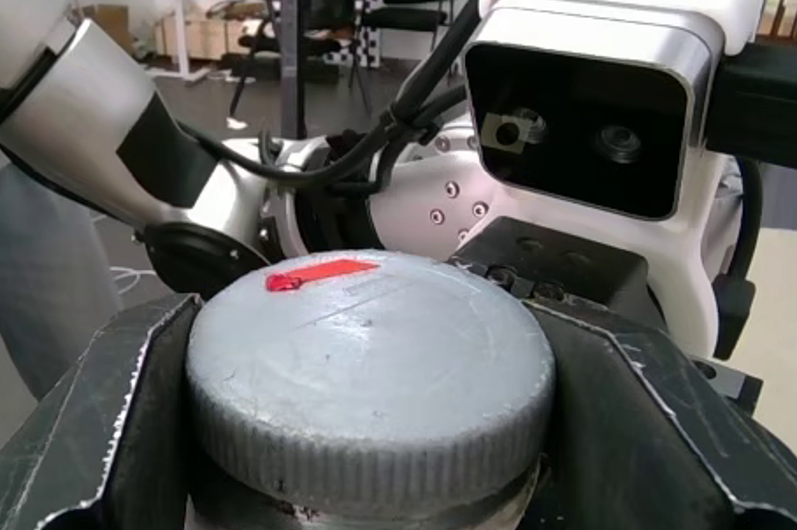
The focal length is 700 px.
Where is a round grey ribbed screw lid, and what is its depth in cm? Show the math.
Position in the image: (387, 388)
Endpoints: (190, 382), (552, 382)
Span in the image = 552 - 190 = 362 px
Physical span ≈ 4.1 cm
Distance from the camera = focal length * physical span / span in the image = 700 * 4.1 / 362 = 7.9 cm
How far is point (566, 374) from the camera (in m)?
0.08
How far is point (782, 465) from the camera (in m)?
0.06
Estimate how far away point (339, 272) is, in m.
0.10
